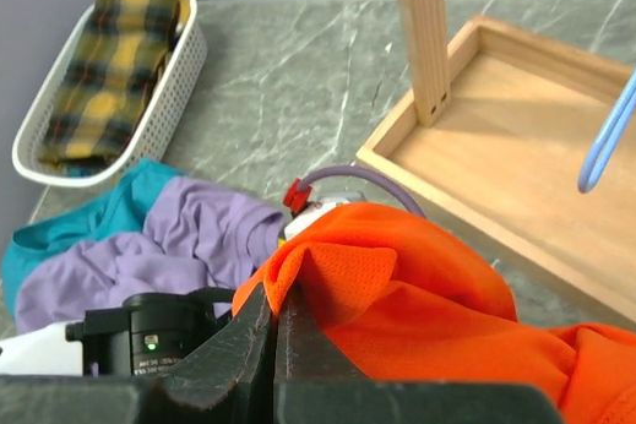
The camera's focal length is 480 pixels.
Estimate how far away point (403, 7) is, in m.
0.44
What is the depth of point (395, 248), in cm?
15.3
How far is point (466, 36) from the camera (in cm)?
57.8
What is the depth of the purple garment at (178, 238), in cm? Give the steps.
Actual size ≈ 31.6 cm
Edge pixels: (37, 267), (282, 217)
Apparent size = √((282 - 37)² + (267 - 217)²) = 250 px
Distance = focal length × actual size / apparent size = 480 × 31.6 / 250 = 60.7 cm
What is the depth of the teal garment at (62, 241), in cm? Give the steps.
Actual size ≈ 27.7 cm
Edge pixels: (3, 281), (172, 168)
Apparent size = √((172 - 3)² + (281 - 168)²) = 203 px
Distance = focal length × actual size / apparent size = 480 × 27.7 / 203 = 65.5 cm
